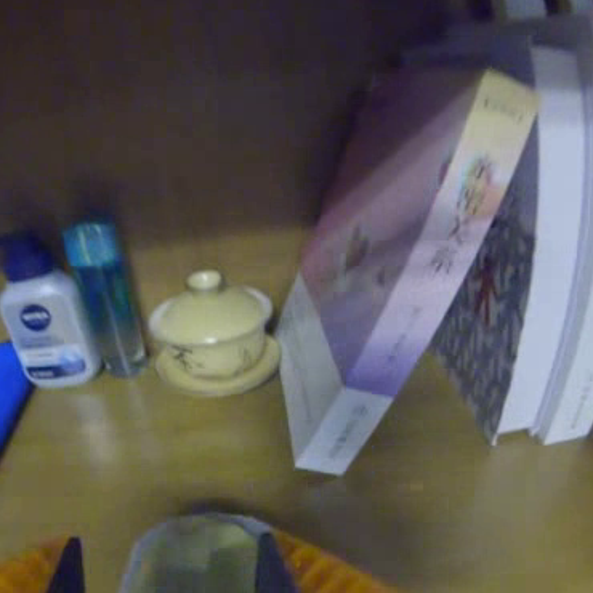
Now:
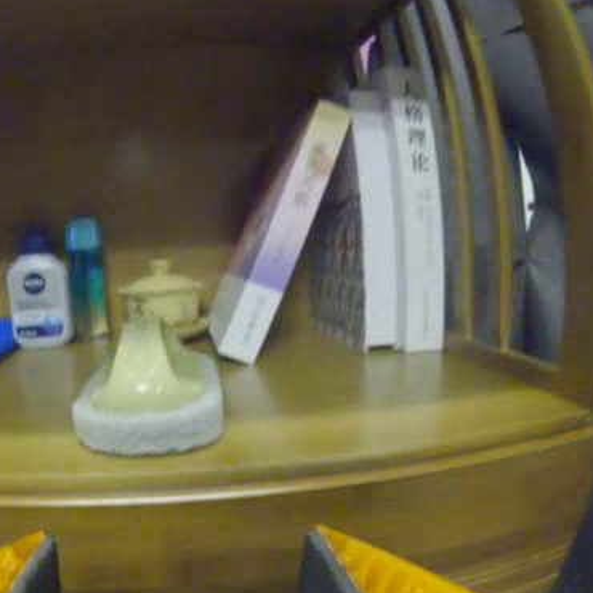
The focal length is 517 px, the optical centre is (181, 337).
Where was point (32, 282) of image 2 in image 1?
[34, 316]
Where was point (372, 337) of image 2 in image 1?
[507, 425]
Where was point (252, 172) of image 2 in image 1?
[334, 121]
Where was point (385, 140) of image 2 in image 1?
[584, 140]
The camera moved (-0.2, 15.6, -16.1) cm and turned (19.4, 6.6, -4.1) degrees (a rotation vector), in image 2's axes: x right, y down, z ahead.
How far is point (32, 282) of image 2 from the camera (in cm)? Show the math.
In image 1: (34, 316)
Lens distortion: too large to triangulate
Depth by eye ≈ 49.7 cm
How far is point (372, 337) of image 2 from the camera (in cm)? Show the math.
In image 1: (507, 425)
Lens distortion: too large to triangulate
Depth by eye ≈ 39.4 cm
